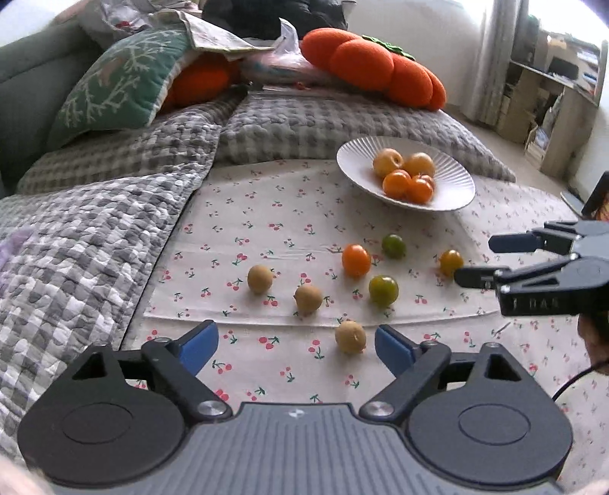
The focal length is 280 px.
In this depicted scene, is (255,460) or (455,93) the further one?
(455,93)

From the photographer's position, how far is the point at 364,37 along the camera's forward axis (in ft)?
1.64

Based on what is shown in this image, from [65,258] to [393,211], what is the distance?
40.6cm

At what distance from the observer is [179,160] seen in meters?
0.40

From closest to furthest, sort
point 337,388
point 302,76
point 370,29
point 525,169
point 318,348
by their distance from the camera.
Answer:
point 337,388 → point 318,348 → point 302,76 → point 525,169 → point 370,29

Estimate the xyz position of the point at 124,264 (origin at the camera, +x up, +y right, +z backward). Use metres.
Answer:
(-0.004, -0.177, -0.255)

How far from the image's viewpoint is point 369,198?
389 mm

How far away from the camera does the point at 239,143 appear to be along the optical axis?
0.43 m

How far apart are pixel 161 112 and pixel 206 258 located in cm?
40.4

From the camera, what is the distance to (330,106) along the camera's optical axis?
1.607 feet

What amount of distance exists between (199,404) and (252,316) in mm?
200

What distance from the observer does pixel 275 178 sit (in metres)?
0.42

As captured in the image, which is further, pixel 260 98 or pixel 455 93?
pixel 455 93

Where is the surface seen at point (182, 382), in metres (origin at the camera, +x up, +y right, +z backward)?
(-0.034, -0.032, -0.070)

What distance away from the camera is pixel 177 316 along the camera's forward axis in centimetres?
25.5

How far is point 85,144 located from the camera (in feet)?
1.47

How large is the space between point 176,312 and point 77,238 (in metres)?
0.14

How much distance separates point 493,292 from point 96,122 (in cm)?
68.5

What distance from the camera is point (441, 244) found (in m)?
0.33

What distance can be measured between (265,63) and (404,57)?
326 mm

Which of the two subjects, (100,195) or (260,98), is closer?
(100,195)

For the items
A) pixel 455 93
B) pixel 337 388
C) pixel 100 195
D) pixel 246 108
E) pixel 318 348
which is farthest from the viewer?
pixel 455 93

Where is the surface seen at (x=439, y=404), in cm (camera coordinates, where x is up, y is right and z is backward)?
(-3.5, 3.5, -5.6)
